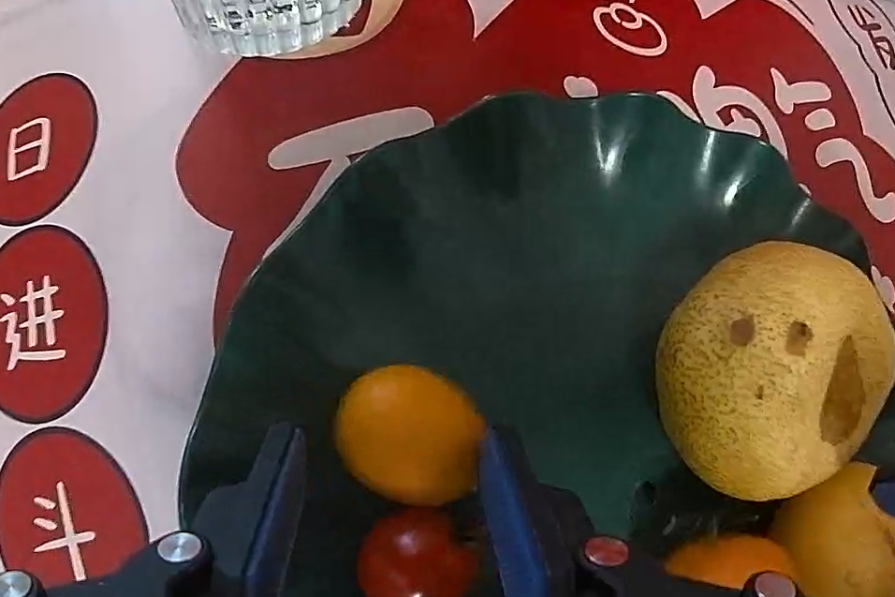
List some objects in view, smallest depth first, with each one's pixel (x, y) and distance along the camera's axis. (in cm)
1. orange fruit: [729, 561], 10.9 cm
2. orange fruit: [408, 434], 11.3 cm

